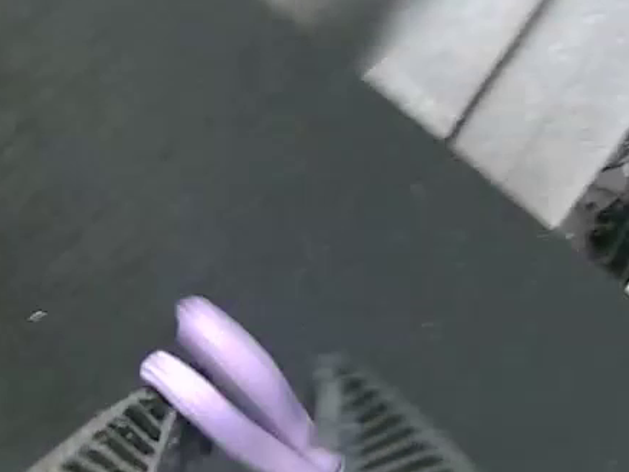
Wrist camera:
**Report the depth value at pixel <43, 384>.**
Roughly 10.1in.

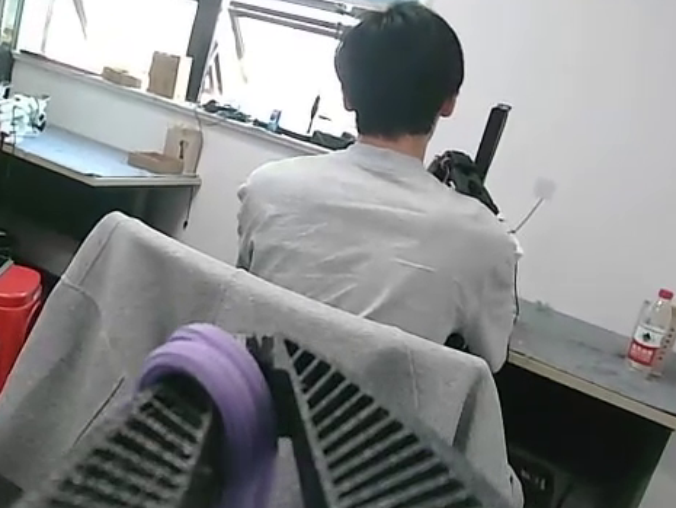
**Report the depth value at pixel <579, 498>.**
Roughly 69.8in.

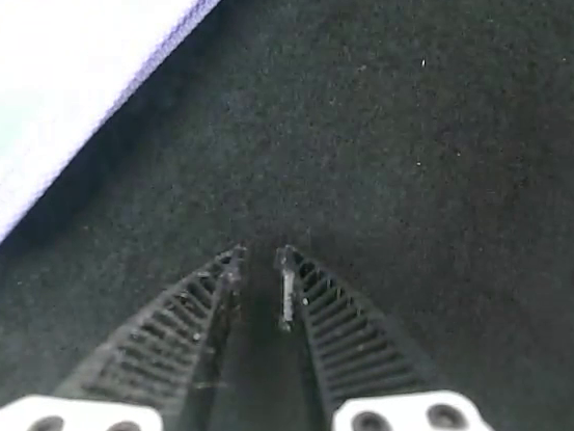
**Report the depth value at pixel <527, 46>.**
Roughly 6.6in.

